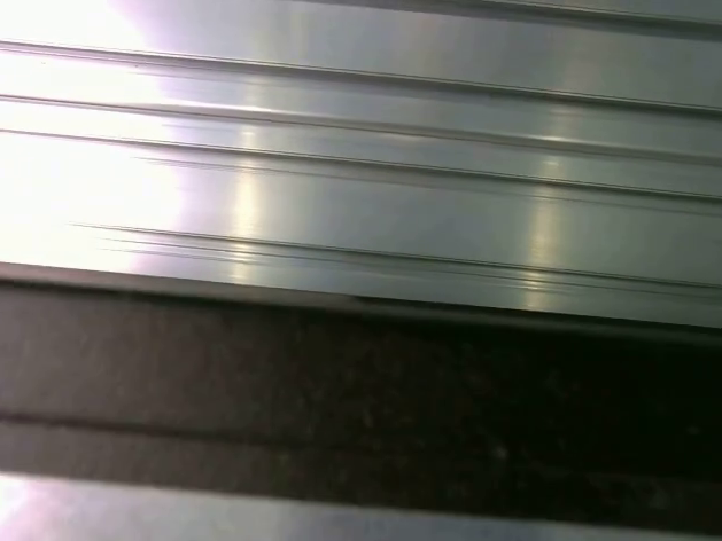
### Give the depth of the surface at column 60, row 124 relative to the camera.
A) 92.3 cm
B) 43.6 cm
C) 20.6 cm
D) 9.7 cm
C

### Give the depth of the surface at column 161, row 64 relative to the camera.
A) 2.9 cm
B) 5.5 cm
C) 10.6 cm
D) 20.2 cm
D

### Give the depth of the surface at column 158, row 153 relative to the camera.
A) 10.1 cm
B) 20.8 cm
B

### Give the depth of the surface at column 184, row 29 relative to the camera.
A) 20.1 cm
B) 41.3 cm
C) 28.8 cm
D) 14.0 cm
A

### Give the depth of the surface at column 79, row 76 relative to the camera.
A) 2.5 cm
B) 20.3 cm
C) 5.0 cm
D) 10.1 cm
B

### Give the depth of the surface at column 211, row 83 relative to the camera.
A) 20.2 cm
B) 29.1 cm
A

